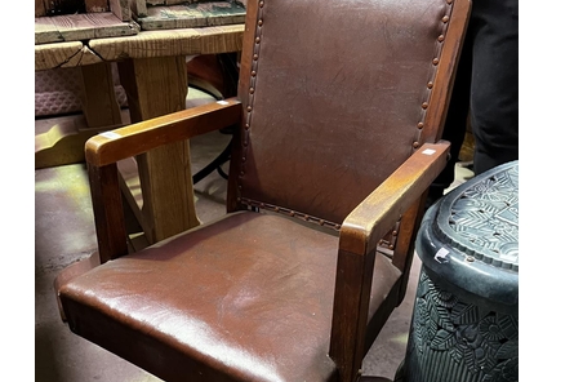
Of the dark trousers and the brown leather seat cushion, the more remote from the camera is the dark trousers.
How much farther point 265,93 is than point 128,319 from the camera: 0.24 metres.
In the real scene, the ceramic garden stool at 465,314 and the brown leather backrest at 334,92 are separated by 0.46 metres, point to point.
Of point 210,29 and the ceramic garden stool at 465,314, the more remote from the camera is point 210,29.
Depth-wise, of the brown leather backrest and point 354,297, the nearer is point 354,297.
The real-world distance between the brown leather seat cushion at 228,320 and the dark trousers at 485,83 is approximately 0.90 metres.
